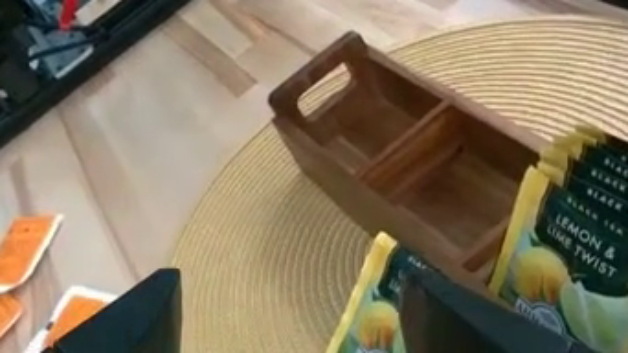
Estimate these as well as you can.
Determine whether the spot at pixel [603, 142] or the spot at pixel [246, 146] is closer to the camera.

the spot at pixel [603, 142]

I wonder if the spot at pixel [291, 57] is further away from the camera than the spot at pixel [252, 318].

yes

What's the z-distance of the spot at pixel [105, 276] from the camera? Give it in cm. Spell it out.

forty-one centimetres

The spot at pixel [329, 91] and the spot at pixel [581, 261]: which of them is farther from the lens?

the spot at pixel [329, 91]

